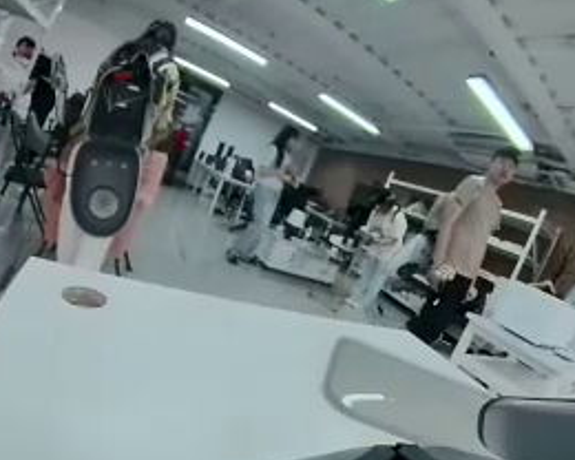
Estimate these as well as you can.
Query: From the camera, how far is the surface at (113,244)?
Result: Its depth is about 6.5 feet.
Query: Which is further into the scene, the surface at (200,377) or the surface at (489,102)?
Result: I'd go with the surface at (489,102).
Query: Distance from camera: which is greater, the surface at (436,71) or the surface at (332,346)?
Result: My answer is the surface at (436,71).
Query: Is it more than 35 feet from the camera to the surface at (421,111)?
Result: No
